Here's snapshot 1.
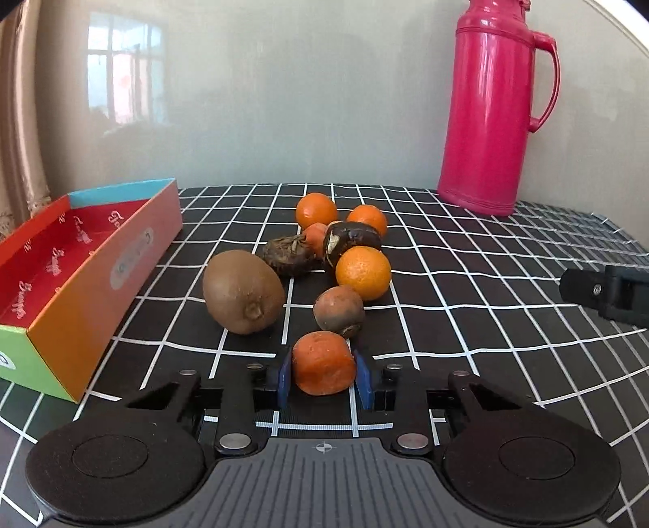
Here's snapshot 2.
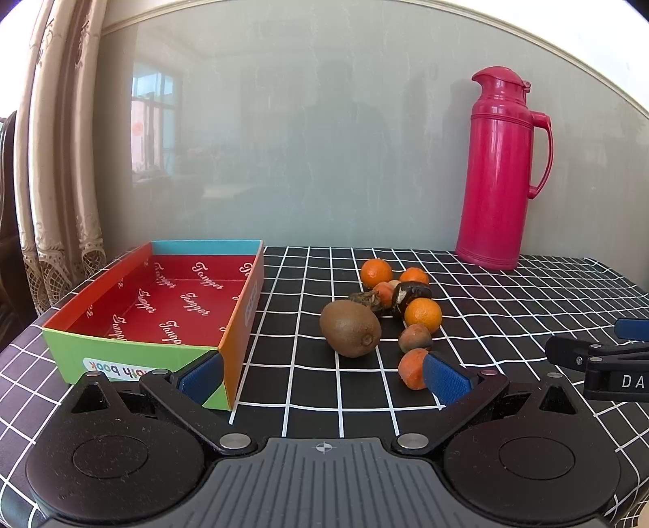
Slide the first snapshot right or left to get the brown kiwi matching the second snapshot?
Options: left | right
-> right
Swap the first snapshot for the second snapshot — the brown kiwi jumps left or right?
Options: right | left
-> right
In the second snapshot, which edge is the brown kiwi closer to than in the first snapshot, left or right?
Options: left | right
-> right
